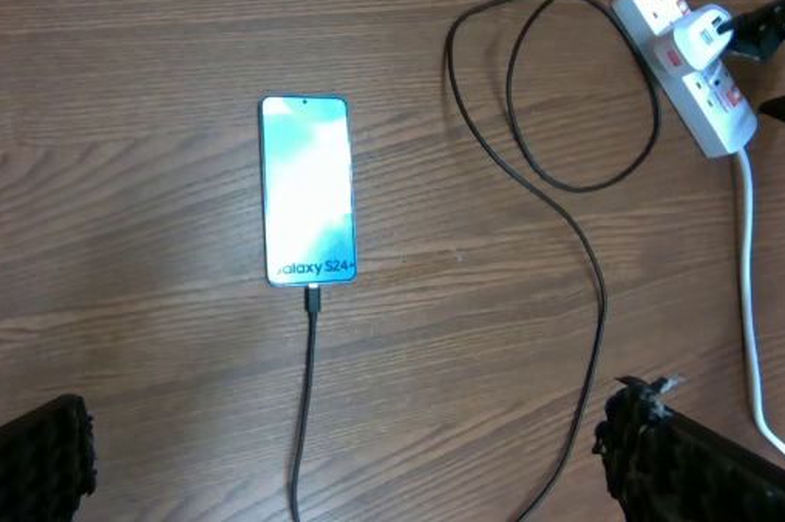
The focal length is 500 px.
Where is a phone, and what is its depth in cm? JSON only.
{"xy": [309, 223], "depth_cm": 42.0}
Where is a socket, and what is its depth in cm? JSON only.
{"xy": [711, 104], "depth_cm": 51.5}
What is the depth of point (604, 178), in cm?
50.8
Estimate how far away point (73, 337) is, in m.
0.377
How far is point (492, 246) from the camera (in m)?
0.471
